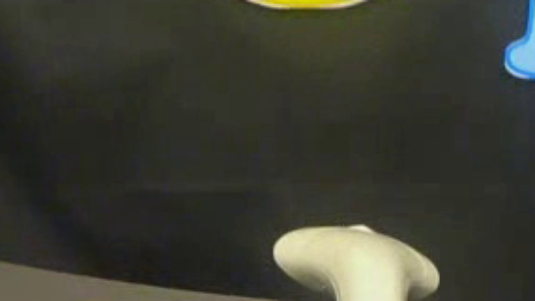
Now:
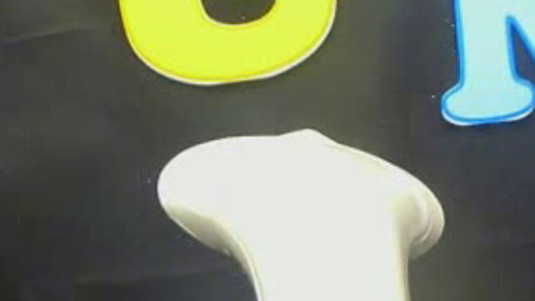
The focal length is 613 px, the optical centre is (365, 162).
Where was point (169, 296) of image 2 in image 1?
[208, 208]
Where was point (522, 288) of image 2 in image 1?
out of view
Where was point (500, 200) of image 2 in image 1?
out of view
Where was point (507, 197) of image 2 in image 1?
out of view
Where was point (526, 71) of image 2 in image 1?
out of view
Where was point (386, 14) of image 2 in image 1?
out of view
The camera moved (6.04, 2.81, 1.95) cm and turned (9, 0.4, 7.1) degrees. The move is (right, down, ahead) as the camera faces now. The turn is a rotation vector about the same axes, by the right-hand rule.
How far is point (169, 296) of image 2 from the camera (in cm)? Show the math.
Same point in image 1: (208, 208)
Lens distortion: too large to triangulate
Depth by eye ~ 76.5 cm
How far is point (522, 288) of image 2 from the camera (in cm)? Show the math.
Same point in image 1: out of view, so can't triangulate
Depth by eye ~ 79.5 cm
